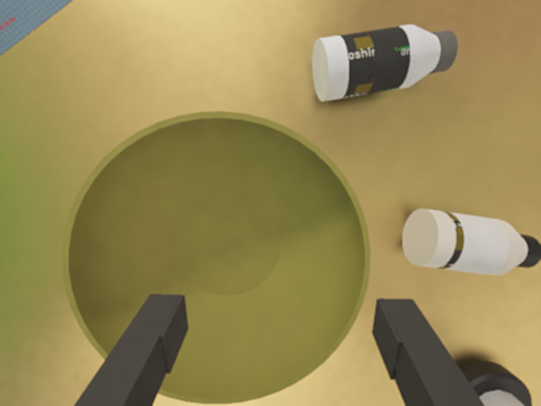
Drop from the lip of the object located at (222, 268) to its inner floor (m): 0.058
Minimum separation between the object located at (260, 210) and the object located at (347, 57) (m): 0.044
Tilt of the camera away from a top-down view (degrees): 9
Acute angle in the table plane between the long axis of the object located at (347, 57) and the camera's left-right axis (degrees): 10
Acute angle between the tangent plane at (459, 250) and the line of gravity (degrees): 86
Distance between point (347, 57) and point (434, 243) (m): 0.158
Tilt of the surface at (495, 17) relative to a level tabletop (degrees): 0
